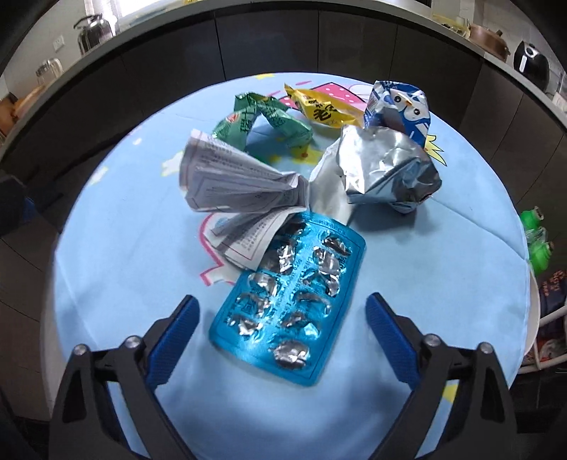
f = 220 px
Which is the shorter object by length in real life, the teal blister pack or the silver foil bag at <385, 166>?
The silver foil bag

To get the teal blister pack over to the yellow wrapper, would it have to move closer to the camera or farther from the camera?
Farther

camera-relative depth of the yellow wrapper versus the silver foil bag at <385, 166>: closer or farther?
Farther

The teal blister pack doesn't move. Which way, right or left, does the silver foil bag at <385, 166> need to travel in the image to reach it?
Left

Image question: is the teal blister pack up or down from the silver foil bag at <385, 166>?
Down

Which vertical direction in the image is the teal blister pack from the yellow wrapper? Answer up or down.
Down

